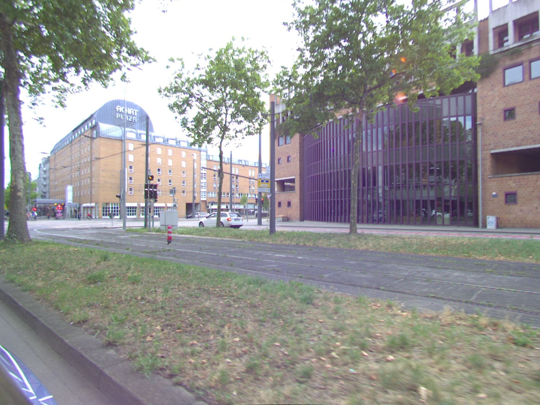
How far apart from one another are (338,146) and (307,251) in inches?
1074

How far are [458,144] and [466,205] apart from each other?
5.27 metres

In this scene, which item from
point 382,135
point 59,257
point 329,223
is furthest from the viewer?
point 329,223

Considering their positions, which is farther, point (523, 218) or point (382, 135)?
point (382, 135)

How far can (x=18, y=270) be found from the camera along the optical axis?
7370 millimetres

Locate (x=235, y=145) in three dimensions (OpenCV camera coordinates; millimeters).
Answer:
(-2315, -3772, 22927)

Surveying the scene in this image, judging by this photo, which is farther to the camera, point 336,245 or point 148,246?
point 148,246

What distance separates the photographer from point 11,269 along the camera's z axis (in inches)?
296

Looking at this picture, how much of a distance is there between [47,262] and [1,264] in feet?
3.72

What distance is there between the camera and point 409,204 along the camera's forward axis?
31367 millimetres

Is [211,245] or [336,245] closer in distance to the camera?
[336,245]

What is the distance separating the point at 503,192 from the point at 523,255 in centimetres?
2070

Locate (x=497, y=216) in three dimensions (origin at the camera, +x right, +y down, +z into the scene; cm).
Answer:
(1860, 110, 2674)

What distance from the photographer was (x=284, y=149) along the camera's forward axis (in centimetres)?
5090

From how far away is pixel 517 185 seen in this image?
2560 centimetres

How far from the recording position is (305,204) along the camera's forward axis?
150ft

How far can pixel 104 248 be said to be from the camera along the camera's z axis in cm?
1486

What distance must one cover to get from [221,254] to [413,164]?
94.5 ft

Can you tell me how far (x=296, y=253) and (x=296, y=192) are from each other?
37229 mm

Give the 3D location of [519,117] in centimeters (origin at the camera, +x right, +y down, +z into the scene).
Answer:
(1962, -648, 2553)

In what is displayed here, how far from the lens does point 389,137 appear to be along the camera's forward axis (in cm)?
3280

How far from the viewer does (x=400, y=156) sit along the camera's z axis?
104ft

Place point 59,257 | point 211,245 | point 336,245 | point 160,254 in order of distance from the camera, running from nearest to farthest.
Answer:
1. point 59,257
2. point 160,254
3. point 336,245
4. point 211,245
